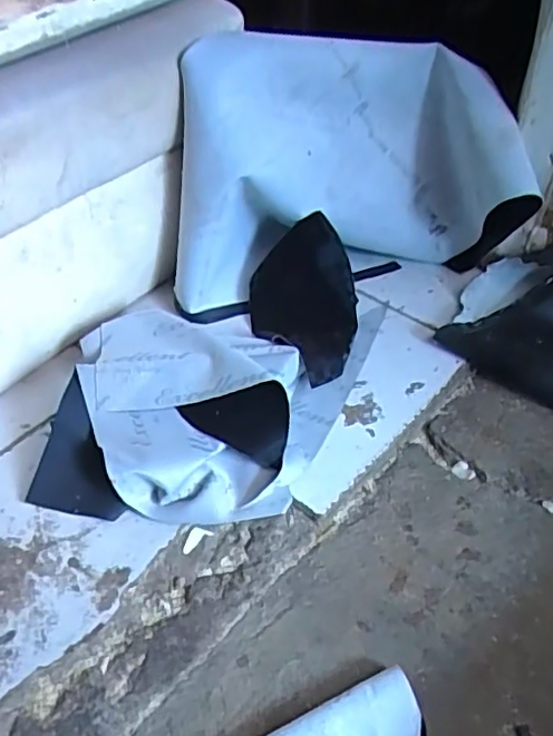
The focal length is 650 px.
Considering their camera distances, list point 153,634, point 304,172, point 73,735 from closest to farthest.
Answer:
point 73,735, point 153,634, point 304,172

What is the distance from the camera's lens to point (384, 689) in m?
0.49

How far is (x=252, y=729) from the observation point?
19.18 inches

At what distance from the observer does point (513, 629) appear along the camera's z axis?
53.5 centimetres

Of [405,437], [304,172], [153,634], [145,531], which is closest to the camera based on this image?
[153,634]

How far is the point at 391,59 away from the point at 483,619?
24.18 inches

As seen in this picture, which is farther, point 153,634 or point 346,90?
point 346,90

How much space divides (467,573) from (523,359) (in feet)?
0.92

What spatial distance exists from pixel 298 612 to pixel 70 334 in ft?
1.32

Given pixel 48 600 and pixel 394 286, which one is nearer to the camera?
pixel 48 600

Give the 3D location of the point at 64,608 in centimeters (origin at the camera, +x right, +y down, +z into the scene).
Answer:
(-17.8, 20.2, 54.9)

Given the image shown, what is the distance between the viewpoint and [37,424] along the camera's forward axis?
689mm

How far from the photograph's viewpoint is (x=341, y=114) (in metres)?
0.77

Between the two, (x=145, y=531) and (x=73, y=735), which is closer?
(x=73, y=735)

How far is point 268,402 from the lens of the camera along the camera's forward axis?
2.087 ft

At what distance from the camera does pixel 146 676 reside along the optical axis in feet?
1.70

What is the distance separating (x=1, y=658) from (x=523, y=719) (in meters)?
0.41

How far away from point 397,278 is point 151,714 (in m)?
0.58

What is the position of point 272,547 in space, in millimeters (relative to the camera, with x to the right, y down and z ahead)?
(-3, 165, 600)

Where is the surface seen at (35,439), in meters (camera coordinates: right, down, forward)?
(-0.247, 0.073, 0.672)

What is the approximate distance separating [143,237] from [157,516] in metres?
0.33

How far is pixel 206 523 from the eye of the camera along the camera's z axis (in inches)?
23.76

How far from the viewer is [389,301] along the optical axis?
2.704 feet
